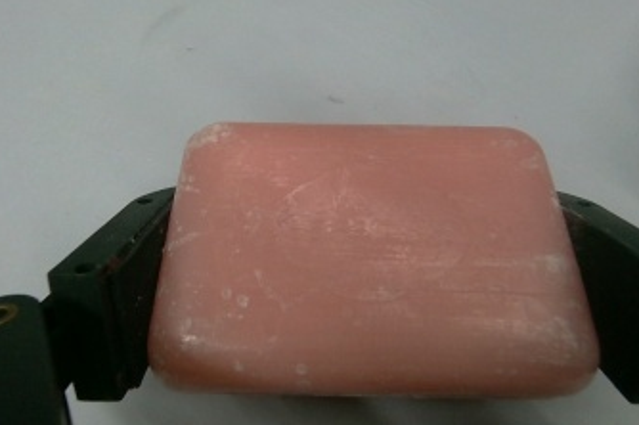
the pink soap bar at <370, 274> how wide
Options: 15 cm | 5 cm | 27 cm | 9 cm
5 cm
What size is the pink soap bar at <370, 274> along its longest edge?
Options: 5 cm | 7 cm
7 cm
